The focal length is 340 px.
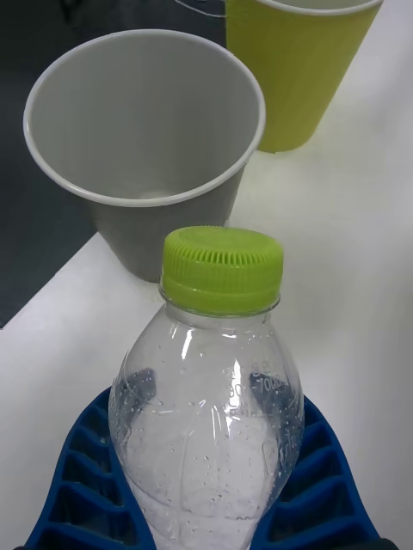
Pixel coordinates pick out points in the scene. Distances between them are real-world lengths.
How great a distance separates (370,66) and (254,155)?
13.14 inches

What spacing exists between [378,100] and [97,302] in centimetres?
61.4

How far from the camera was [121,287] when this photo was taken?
47.1 cm

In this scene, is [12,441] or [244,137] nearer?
[244,137]

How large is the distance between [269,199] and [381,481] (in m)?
0.399

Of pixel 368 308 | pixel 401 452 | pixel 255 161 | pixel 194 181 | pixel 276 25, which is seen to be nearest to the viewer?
pixel 276 25

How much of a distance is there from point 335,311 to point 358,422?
14.1cm

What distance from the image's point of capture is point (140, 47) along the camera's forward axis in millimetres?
341

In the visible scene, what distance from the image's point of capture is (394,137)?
0.587 metres

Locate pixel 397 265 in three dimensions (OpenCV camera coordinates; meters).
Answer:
(0.281, -0.017, 0.492)

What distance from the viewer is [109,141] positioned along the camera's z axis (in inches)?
16.37

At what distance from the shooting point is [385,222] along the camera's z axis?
1.705 feet

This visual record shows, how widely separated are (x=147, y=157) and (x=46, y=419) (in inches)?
14.29

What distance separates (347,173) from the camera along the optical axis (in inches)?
21.86

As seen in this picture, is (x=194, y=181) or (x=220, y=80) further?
(x=194, y=181)

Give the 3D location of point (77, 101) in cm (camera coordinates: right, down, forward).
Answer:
(-13.1, -18.0, 34.5)

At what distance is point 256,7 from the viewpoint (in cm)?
36.2

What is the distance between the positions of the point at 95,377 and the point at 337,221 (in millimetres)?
414

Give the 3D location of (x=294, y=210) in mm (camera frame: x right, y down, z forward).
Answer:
(139, -102, 524)

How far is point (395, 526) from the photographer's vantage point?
367mm

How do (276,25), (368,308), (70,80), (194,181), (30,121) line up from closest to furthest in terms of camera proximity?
(30,121), (70,80), (276,25), (368,308), (194,181)

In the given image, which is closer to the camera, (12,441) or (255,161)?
(12,441)

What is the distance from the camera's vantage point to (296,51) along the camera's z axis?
0.389 metres
